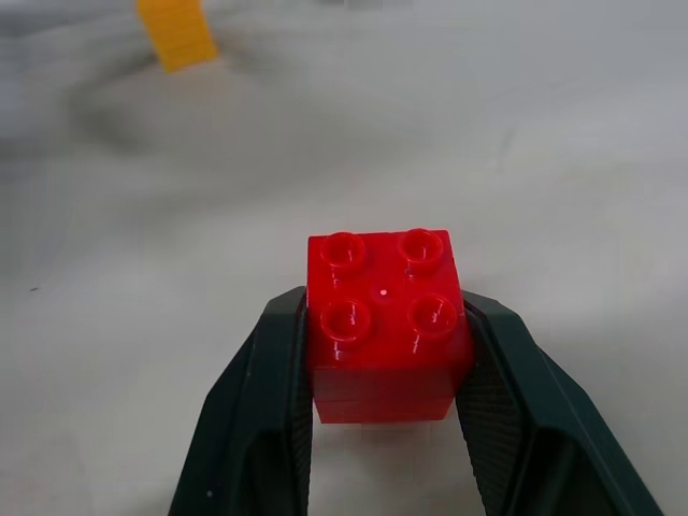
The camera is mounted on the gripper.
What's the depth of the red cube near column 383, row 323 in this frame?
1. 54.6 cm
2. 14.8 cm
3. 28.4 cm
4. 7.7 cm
4. 7.7 cm
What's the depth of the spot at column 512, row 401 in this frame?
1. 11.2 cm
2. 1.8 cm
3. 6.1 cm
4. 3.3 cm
3. 6.1 cm
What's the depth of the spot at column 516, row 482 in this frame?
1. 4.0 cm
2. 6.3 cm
2. 6.3 cm
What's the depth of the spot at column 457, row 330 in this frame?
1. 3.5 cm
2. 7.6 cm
2. 7.6 cm
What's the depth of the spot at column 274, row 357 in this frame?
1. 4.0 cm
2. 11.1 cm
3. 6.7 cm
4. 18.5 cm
3. 6.7 cm
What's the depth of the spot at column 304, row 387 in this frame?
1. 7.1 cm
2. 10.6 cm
1. 7.1 cm
